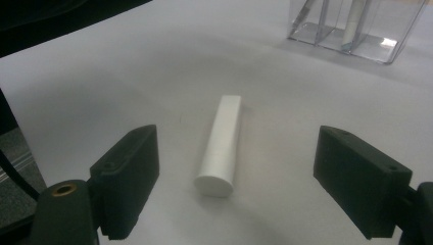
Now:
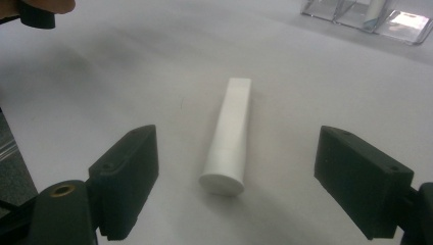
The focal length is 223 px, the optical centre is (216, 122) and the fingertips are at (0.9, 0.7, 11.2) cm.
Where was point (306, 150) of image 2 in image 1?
[291, 157]
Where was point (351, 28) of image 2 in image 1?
[331, 50]
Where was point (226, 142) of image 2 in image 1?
[218, 149]
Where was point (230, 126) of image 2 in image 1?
[221, 135]
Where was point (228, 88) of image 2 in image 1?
[220, 104]
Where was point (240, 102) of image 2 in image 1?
[230, 116]
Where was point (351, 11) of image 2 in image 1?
[331, 36]
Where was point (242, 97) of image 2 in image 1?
[233, 111]
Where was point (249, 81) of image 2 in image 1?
[239, 97]
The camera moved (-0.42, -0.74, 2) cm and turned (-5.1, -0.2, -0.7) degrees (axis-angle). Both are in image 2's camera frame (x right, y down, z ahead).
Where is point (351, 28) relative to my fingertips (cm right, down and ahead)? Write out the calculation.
Same point in image 1: (331, 50)
Lens distortion: small
With the camera's turn undone = (331, 50) rotated by (5.1, 0.2, 0.7) degrees = (337, 29)
Shift in x = 337 - 351 = -14 px
Pixels from centre = 337 - 216 = 121 px
Depth = (focal length * move right - pixels from centre * move ahead) / shift = (223 * (-0.42) - 121 * 2) / (-14) = (-93.66 - 242) / (-14) = -335.66 / (-14) = 24.0 cm
Right of the camera: about 14.8 cm
Down from the camera: about -10.3 cm
From the fingertips = (right, down, depth) - fingertips = (14.8, -10.3, 24.0) - (0.9, 0.7, 11.2) = (13.9, -11.0, 12.8) cm
Between the fingers? no
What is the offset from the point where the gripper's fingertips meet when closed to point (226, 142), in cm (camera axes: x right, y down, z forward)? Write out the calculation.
Same point in image 1: (218, 149)
Lens distortion: small
With the camera's turn undone = (218, 149) rotated by (5.1, 0.2, 0.7) degrees = (219, 129)
Shift in y = 129 - 142 = -13 px
Pixels from centre = 129 - 122 = 7 px
Depth = (focal length * move down - pixels from centre * move ahead) / shift = (223 * (-0.74) - 7 * 2) / (-13) = (-165.02 - 14) / (-13) = -179.02 / (-13) = 13.8 cm
Right of the camera = (x - centre x) * depth / focal length = (226 - 216) * 13.8 / 223 = 0.6 cm
Down from the camera = (y - centre y) * depth / focal length = (142 - 122) * 13.8 / 223 = 1.2 cm
From the fingertips = (right, down, depth) - fingertips = (0.6, 1.2, 13.8) - (0.9, 0.7, 11.2) = (-0.3, 0.5, 2.6) cm
Between the fingers? no
